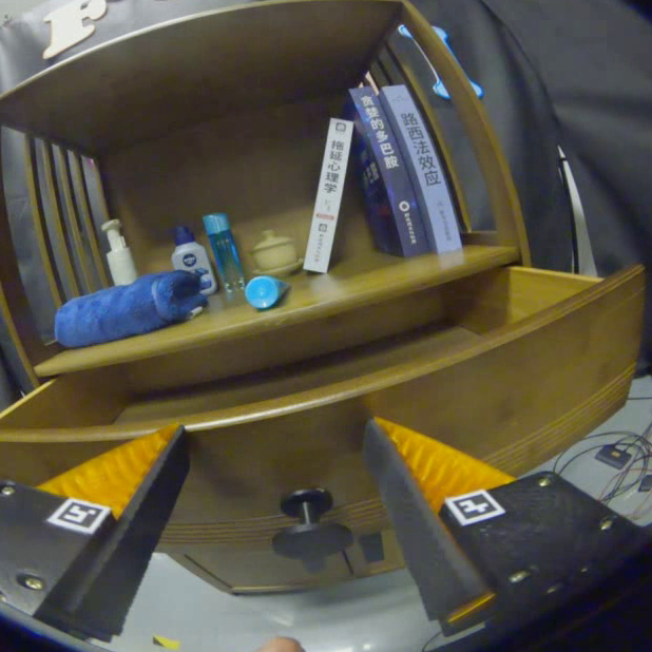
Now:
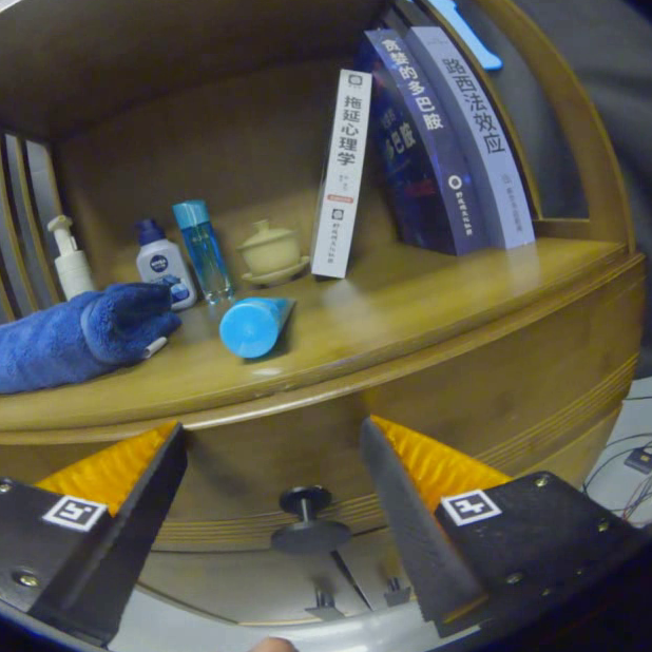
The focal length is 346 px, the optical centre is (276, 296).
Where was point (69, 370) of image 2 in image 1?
[139, 324]
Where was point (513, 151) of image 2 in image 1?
[448, 182]
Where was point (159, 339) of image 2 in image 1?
[198, 307]
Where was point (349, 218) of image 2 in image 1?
[331, 231]
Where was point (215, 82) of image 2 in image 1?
[235, 116]
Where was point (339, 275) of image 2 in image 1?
[322, 271]
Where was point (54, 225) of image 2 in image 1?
[108, 226]
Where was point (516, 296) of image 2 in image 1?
[417, 277]
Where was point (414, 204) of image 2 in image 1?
[380, 219]
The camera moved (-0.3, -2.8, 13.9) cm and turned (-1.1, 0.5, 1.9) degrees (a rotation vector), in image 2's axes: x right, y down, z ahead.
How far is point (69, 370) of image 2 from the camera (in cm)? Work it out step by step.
Same point in image 1: (139, 324)
Lens distortion: too large to triangulate
Depth ≈ 20.4 cm
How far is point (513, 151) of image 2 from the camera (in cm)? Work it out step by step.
Same point in image 1: (448, 182)
Lens distortion: too large to triangulate
Depth ≈ 22.0 cm
